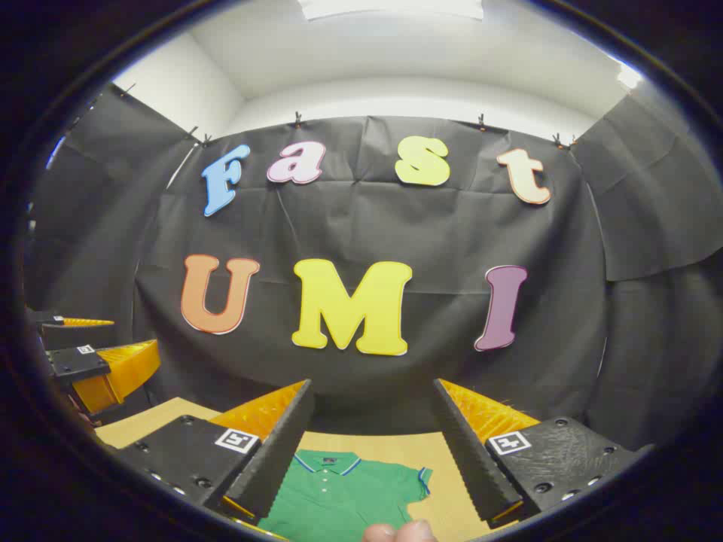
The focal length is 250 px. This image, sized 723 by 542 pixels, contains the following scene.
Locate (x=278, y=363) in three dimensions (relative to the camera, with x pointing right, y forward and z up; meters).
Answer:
(-0.266, 0.677, -0.326)

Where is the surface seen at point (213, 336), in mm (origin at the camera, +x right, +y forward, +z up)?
(-504, 675, -246)

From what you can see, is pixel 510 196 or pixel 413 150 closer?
pixel 510 196

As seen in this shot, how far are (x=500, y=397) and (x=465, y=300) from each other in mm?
426

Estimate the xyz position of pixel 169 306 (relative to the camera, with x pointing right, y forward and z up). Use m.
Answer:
(-0.725, 0.682, -0.141)

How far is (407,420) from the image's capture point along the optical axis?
2.136 feet

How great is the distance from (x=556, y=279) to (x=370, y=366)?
28.58 inches

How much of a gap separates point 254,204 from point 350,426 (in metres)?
0.971

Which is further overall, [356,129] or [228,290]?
[356,129]

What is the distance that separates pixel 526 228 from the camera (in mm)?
711

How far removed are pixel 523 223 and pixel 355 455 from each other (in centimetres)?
103.2

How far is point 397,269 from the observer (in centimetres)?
72.1

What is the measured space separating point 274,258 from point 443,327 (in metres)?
0.591

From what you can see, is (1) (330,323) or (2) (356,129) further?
(2) (356,129)

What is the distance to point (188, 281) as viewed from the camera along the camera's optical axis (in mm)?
719

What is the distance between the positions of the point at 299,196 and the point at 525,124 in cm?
139.0

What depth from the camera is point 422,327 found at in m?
0.676

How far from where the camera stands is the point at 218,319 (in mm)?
690

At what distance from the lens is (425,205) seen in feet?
2.574

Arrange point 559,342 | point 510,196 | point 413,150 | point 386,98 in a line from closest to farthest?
point 559,342
point 510,196
point 413,150
point 386,98

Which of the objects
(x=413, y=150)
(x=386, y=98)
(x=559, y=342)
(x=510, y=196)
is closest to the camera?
(x=559, y=342)

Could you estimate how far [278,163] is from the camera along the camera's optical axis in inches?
34.25

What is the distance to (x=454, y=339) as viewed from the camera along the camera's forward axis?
2.159 feet
